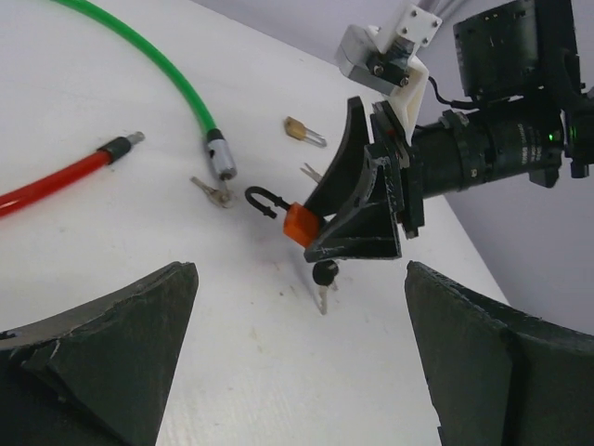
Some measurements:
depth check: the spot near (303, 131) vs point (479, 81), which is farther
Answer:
I'd go with the spot near (303, 131).
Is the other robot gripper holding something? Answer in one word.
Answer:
Yes
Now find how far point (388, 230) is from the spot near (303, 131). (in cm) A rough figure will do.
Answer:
Best guess: 27 cm.
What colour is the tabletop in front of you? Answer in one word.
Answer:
White
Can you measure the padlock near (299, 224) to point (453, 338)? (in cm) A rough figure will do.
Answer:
They're about 22 cm apart.
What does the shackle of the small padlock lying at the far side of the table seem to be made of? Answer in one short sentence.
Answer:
It seems to be made of metal.
